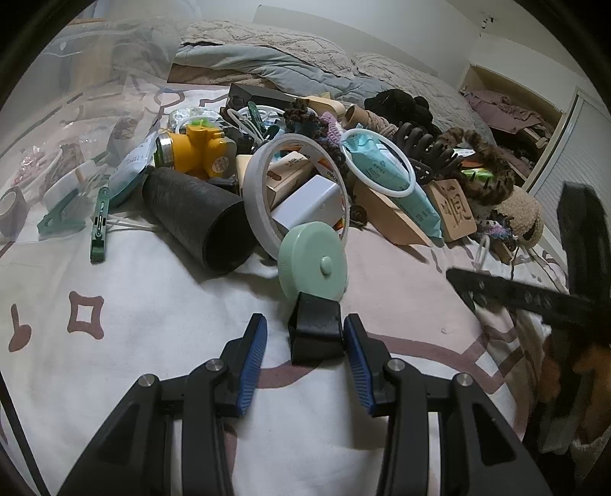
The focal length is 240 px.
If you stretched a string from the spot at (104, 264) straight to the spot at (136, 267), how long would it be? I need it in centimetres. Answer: Straight line: 2.4 cm.
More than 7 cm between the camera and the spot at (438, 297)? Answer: yes
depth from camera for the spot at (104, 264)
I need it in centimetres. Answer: Somewhere near 10.2 cm.
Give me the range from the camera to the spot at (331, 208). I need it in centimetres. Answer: About 15.1 cm from the camera.
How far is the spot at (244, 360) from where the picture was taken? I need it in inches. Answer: 3.2 in or so.
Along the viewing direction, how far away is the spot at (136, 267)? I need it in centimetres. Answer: 11.2 cm.
